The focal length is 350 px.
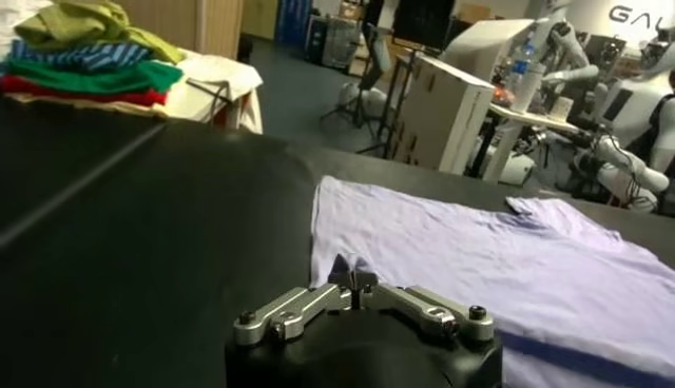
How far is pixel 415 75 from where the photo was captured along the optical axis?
1.845 m

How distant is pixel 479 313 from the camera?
0.159 m

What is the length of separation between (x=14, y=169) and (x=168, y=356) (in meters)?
0.315

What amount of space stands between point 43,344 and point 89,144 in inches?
12.43

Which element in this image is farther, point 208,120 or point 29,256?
point 208,120

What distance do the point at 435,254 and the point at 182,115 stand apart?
496 mm

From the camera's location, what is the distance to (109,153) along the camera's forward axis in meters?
0.453

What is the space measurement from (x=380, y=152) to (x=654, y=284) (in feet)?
7.947

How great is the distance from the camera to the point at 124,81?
22.07 inches

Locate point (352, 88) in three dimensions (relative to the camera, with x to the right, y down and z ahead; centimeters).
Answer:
(15.3, -118.8, 384.3)

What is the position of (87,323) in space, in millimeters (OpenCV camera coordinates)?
(-183, 93, 249)

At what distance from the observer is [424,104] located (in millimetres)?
1656

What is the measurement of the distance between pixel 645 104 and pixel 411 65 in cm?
116.7

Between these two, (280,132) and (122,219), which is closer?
(122,219)

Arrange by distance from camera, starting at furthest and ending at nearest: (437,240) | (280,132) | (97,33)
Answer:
(280,132) → (97,33) → (437,240)

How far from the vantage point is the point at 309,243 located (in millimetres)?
382

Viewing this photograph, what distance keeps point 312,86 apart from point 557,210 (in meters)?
4.195

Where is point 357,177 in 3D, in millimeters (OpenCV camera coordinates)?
(29, -28, 552)

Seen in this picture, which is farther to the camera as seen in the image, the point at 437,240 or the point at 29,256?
the point at 437,240

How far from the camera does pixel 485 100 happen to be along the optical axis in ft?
4.238

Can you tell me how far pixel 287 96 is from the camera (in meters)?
3.858

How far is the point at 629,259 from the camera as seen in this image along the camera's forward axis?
509mm

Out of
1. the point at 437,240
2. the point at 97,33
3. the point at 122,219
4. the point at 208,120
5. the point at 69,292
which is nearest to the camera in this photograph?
the point at 69,292
